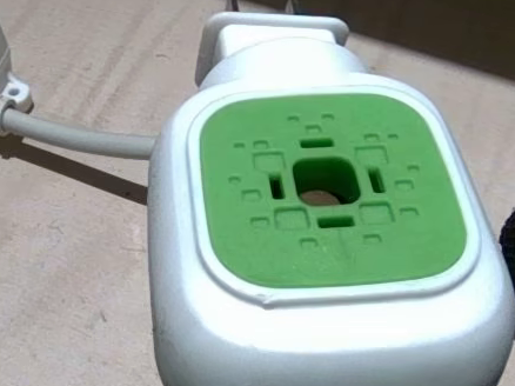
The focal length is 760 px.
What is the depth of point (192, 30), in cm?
26.6
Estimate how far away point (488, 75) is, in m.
0.237
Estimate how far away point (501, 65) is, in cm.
23.9
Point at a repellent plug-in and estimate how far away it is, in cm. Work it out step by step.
Pixel: (335, 304)
Opposite edges: (152, 295), (477, 198)
Size in pixels = √((477 - 152)² + (295 - 198)²) = 339 px
Actual size ≈ 4.8 cm
Depth = focal length · actual size / size in pixels = 760 · 4.8 / 339 = 10.8 cm
